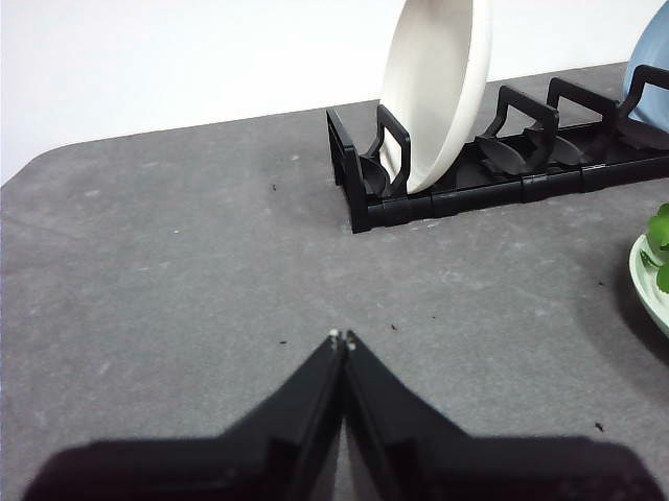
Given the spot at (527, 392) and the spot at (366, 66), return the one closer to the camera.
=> the spot at (527, 392)
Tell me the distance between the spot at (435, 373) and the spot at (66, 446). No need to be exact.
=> roughly 21 cm
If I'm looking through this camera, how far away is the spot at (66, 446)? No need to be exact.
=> roughly 26 cm
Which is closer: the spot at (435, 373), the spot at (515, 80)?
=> the spot at (435, 373)
